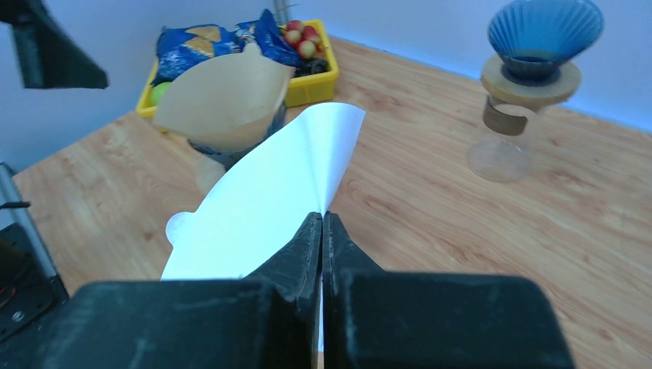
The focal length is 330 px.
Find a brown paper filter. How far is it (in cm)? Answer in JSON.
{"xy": [223, 99], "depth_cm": 30.5}
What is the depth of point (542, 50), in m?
0.36
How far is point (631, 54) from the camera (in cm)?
45.8
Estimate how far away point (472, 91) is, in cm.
59.3
